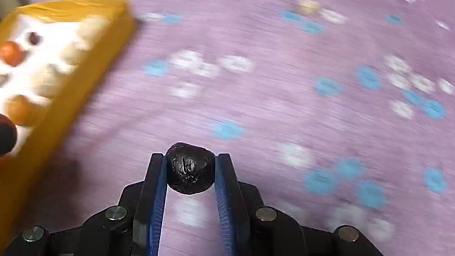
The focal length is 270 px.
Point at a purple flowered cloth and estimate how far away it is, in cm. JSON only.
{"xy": [385, 112], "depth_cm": 18.4}
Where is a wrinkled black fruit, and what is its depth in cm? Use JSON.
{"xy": [190, 164], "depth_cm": 11.7}
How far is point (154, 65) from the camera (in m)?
0.266
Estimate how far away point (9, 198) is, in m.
0.166
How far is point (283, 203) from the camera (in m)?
0.158
